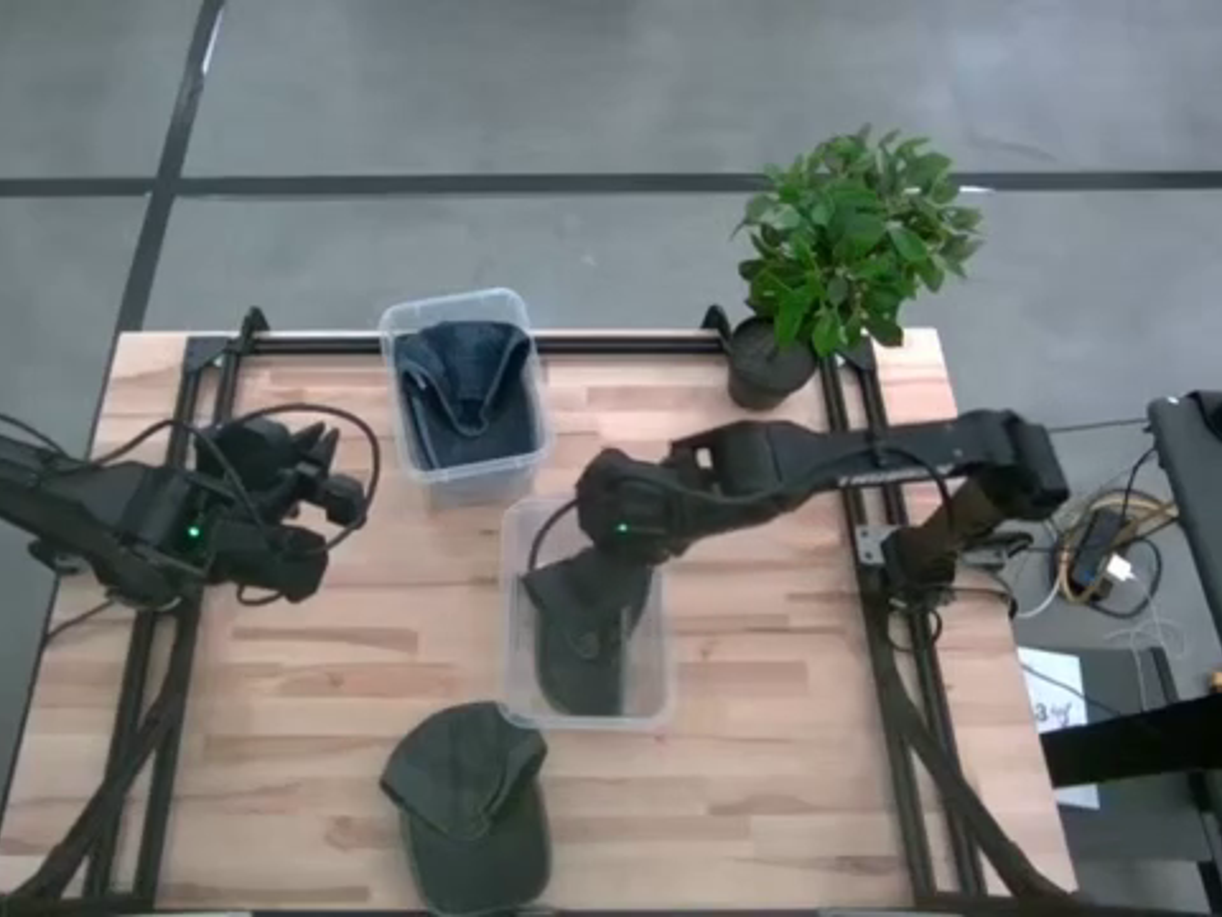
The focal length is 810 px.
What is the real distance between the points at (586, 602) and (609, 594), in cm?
2.4
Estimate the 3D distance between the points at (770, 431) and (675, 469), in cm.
7.9
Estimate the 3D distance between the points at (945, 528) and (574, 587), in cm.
38.7
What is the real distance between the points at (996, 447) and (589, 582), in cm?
34.2
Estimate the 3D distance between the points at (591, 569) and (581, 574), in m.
0.012
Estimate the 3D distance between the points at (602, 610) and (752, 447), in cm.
20.8
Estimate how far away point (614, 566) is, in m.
0.744
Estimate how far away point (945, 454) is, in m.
0.623
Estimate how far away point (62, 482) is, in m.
0.654
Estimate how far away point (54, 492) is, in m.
0.650
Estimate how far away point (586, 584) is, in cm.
72.9
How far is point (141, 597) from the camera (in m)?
0.903
